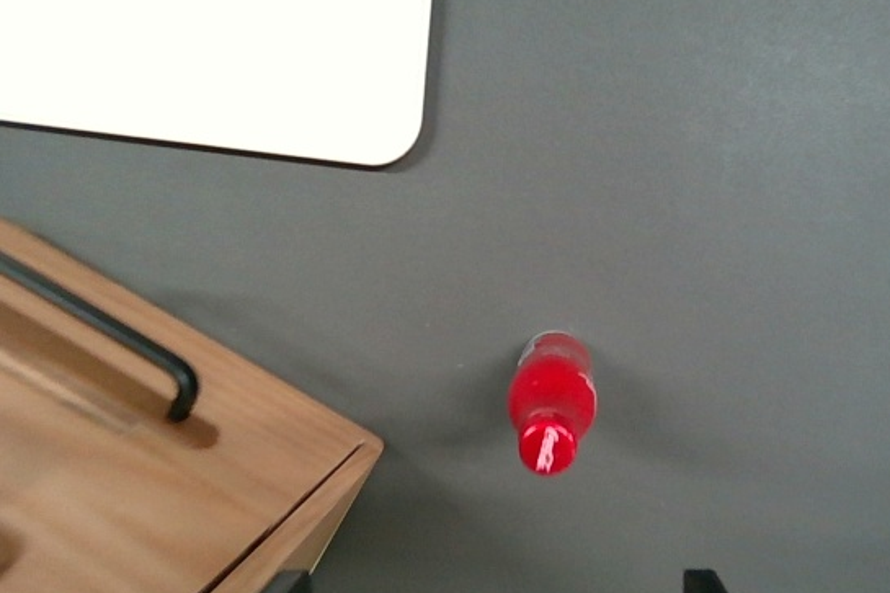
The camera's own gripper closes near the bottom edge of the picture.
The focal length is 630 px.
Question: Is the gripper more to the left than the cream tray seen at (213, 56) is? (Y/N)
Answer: N.

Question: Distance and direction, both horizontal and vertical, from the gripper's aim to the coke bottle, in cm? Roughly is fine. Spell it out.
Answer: Right two centimetres and up one centimetre.

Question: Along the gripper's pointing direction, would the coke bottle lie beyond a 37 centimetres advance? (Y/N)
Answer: N.

